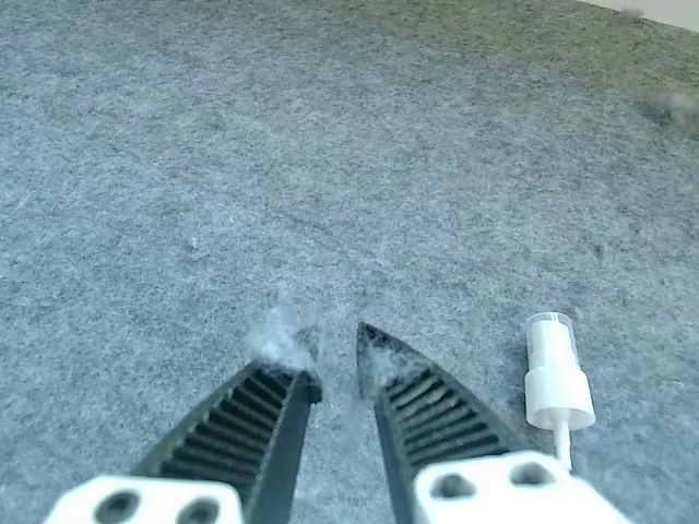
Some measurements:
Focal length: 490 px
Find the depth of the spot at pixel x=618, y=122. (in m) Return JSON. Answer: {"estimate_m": 0.285}
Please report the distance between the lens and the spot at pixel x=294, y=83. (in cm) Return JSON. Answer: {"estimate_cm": 30.2}
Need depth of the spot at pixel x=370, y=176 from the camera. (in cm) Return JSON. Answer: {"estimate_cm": 25.8}
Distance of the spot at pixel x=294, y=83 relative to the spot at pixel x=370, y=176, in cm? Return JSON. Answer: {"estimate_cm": 9.0}
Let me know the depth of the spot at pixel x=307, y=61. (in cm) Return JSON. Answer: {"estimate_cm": 31.5}
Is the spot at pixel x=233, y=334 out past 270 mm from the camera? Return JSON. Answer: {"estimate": false}
